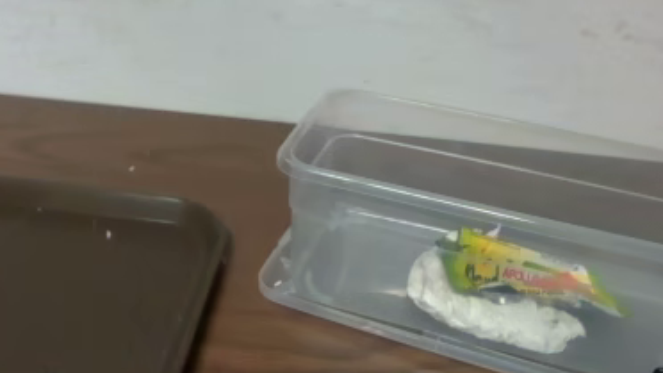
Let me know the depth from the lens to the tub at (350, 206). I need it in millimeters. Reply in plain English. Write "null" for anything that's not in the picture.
The distance between the lens and the tub at (350, 206) is 327 mm.

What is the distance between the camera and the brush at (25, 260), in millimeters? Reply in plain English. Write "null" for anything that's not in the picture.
null

